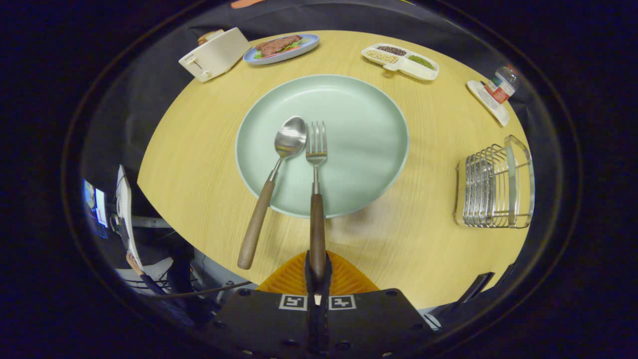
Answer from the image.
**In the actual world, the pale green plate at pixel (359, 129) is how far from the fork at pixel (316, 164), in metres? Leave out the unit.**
0.072

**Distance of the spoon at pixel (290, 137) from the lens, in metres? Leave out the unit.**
0.177

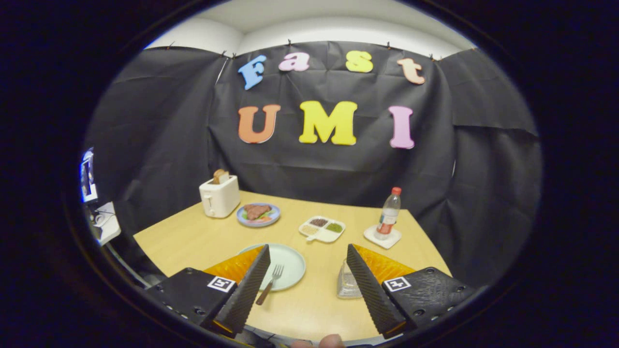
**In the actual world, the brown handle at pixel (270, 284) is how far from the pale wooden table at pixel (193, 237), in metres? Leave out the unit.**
0.357

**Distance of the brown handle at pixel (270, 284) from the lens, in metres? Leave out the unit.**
0.267

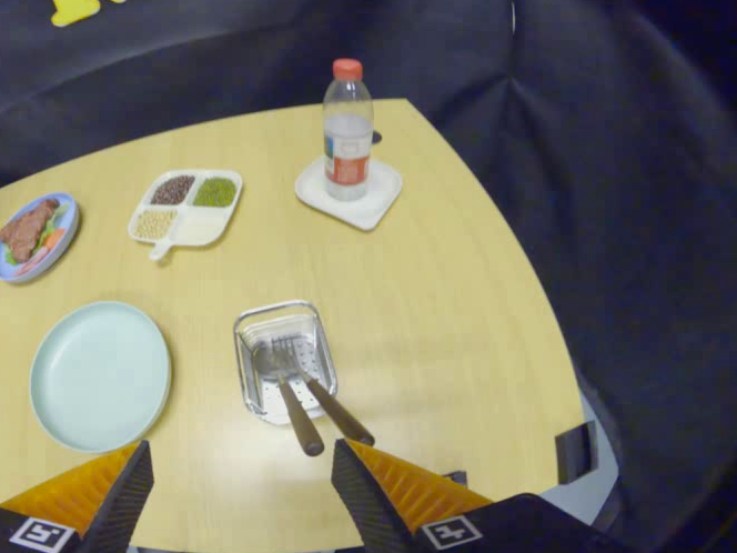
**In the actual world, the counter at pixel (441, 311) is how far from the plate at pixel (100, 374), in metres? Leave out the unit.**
0.404

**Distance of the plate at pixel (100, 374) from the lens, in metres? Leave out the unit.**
0.307

